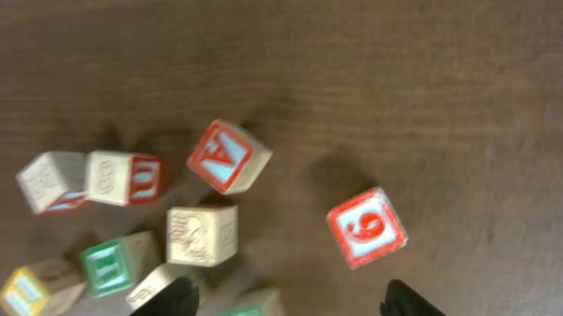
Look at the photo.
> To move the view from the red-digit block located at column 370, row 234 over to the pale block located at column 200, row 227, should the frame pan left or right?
left
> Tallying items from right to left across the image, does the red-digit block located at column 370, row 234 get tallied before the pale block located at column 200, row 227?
yes
